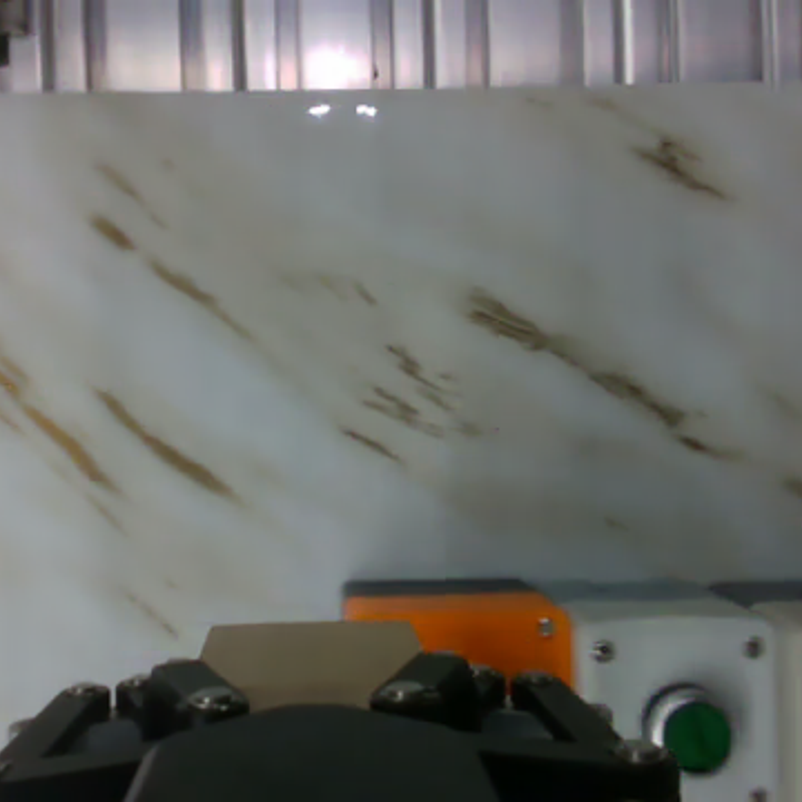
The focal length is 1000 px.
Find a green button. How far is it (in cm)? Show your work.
Location: (700, 731)
Endpoints: (675, 712), (723, 761)
Span in pixels = √((723 − 675)² + (761 − 712)²) = 69 px
Physical span ≈ 2.2 cm
Depth = focal length × physical span / span in pixels = 1000 × 2.2 / 69 = 31.9 cm
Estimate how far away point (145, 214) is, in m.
0.415
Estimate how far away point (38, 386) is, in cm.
41.4
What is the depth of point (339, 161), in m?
0.417
